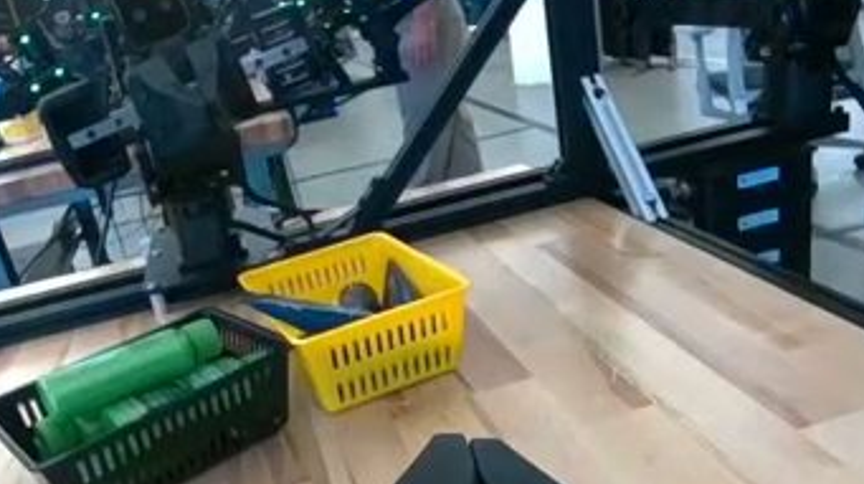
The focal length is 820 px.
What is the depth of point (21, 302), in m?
0.77
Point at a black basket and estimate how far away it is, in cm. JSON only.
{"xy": [107, 477], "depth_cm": 41.5}
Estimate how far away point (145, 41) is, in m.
0.54
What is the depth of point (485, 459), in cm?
9.6
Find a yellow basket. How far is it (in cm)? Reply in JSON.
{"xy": [373, 356], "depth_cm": 48.0}
